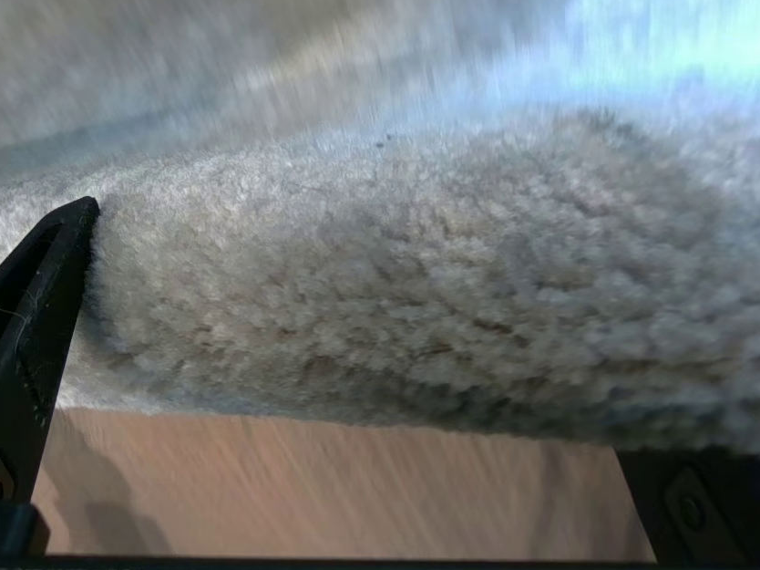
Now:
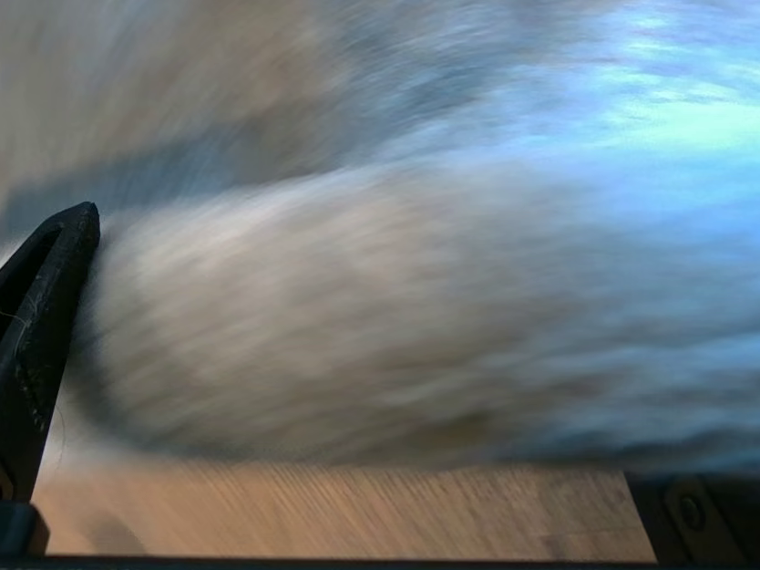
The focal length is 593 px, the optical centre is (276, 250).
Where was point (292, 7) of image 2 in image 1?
out of view
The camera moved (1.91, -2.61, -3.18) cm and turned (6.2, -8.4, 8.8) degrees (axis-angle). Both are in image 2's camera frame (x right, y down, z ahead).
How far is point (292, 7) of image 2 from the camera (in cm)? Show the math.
Same point in image 1: out of view, so can't triangulate
Depth by eye ≈ 17.5 cm
